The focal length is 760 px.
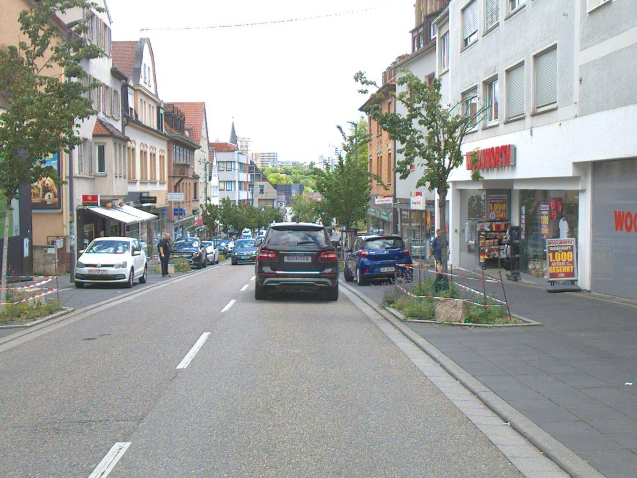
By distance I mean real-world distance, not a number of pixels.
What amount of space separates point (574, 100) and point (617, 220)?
291 centimetres

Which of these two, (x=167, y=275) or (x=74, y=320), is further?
(x=167, y=275)

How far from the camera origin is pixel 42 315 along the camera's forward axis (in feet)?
45.9

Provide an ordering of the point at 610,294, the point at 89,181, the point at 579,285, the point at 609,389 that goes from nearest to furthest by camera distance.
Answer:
the point at 609,389, the point at 610,294, the point at 579,285, the point at 89,181

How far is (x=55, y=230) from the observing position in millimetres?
32145

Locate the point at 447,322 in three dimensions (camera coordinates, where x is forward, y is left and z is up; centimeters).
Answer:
(1240, -210, -130)

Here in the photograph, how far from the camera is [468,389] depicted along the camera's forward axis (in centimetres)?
753

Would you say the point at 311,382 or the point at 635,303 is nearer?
the point at 311,382

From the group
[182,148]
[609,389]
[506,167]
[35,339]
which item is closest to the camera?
[609,389]

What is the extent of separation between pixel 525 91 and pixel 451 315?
10.1 m

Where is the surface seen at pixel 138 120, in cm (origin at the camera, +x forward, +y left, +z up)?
(4604, 1103, 692)

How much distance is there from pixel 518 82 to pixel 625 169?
21.8ft

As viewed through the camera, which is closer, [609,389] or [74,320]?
[609,389]

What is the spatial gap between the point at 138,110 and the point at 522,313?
37245 mm

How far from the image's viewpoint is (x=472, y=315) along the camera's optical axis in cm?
1254

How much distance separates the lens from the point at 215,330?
11.6 m

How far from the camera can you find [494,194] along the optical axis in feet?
83.9

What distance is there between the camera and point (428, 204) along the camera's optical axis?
35613 millimetres

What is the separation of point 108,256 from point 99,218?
46.3ft

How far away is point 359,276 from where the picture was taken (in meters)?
23.2

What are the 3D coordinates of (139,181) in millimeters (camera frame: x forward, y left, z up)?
(46510, 11054, 3388)

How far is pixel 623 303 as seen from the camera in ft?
46.7

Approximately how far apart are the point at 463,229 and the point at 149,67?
29.0m
